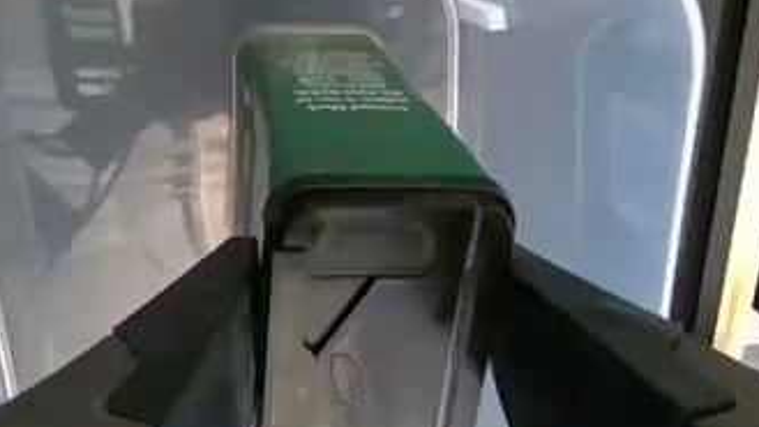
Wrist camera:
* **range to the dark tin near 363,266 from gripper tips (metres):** 0.019
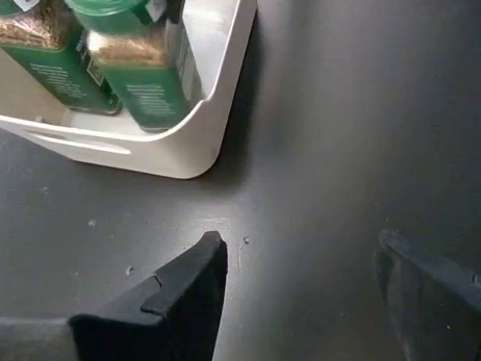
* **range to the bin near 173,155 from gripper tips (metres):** 0.106
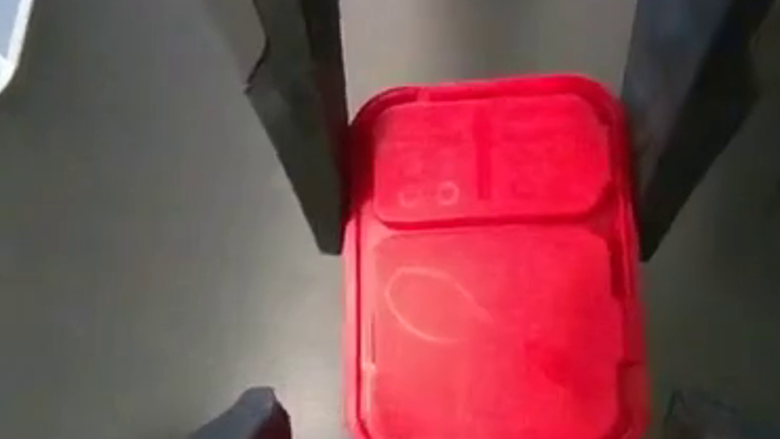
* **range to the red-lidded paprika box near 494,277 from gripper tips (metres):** 0.024
